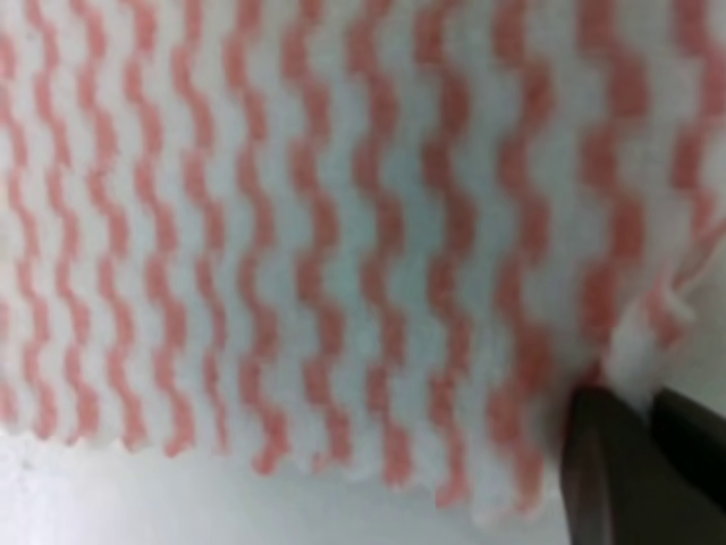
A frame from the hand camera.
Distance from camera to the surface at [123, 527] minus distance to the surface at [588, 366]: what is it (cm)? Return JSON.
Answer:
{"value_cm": 5.0}
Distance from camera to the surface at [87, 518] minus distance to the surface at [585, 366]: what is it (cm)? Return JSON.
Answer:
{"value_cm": 5.4}
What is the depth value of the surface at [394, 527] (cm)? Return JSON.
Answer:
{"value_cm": 15.2}
